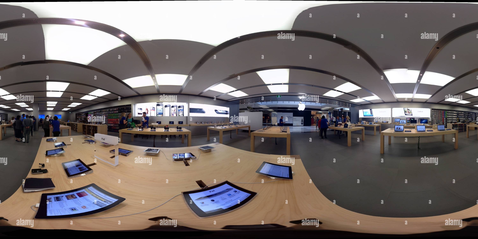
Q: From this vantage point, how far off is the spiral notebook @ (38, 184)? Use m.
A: 0.741 m.
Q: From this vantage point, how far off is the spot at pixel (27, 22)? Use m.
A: 1.174 m.
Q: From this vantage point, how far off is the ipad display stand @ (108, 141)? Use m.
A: 1.132 m.
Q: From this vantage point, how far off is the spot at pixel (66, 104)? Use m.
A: 1.510 m.
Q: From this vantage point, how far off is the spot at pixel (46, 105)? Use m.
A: 1.508 m.
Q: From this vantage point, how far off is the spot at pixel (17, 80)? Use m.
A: 1.205 m.
